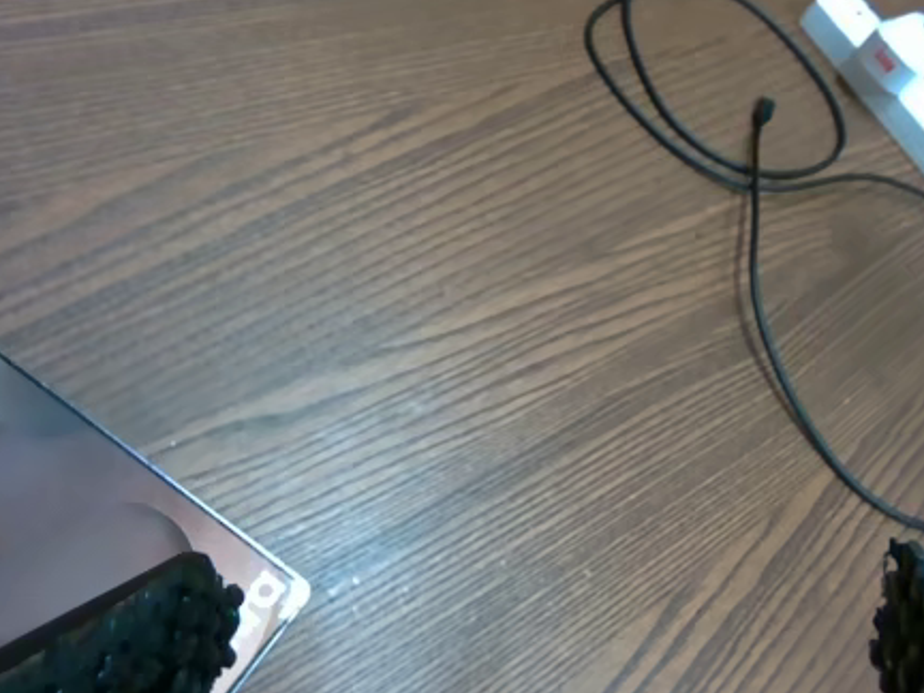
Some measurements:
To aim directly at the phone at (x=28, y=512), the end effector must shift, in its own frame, down.
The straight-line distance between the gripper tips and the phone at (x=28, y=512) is 9 inches.
